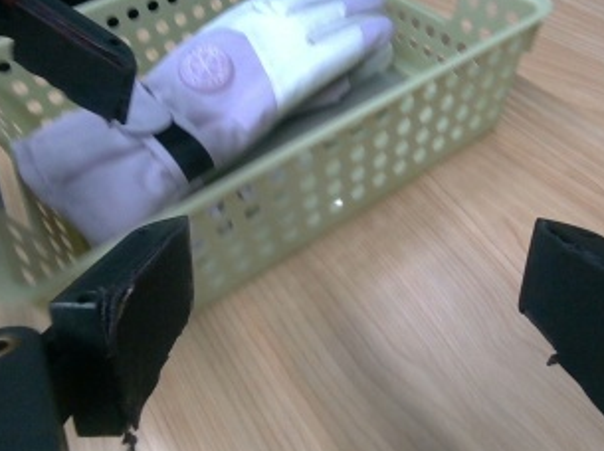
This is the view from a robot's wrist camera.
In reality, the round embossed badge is 29 millimeters wide.
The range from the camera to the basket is 205 millimeters.
